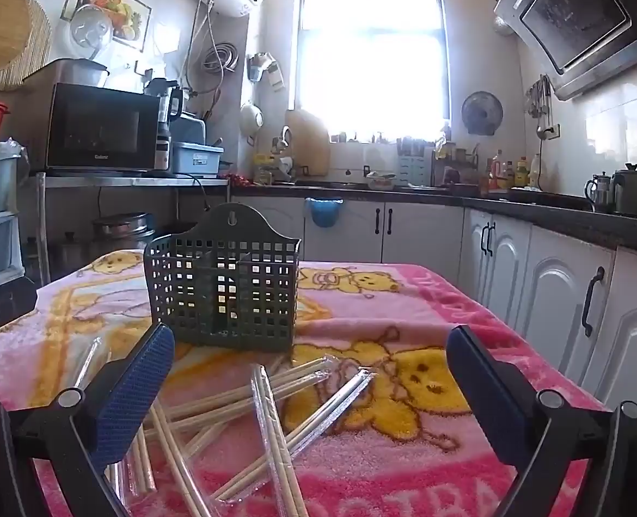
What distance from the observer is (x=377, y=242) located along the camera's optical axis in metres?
1.679

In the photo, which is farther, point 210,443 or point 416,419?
point 416,419

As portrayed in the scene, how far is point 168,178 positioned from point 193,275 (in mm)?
1117

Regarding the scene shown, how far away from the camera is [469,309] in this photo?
1.652ft

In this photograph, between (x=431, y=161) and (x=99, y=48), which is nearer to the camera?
(x=99, y=48)

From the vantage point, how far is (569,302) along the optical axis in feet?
1.771

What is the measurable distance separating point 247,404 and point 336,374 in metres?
0.103

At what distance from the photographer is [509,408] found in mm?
67

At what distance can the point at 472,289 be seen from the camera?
4.443 feet

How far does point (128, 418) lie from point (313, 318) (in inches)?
15.88

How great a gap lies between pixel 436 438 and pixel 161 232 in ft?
5.328

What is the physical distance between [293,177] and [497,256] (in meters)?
1.416

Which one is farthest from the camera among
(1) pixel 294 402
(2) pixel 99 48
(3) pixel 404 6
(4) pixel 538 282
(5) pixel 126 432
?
(3) pixel 404 6

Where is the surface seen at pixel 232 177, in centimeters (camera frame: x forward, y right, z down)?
(174.3, -47.0, -43.7)

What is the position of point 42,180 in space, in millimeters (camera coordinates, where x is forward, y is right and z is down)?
(653, -745, -196)

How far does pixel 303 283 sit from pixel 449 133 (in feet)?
6.027

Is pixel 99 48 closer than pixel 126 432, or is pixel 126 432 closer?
pixel 126 432

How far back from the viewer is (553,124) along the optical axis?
1.424m

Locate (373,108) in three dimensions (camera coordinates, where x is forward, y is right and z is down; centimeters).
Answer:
(216.7, 39.5, -105.0)

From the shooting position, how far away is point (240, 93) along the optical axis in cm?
193.8

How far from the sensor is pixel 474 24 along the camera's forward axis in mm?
1785

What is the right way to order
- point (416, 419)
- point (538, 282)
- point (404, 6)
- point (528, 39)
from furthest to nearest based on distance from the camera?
point (404, 6)
point (528, 39)
point (538, 282)
point (416, 419)

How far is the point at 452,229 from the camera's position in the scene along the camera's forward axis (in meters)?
1.585
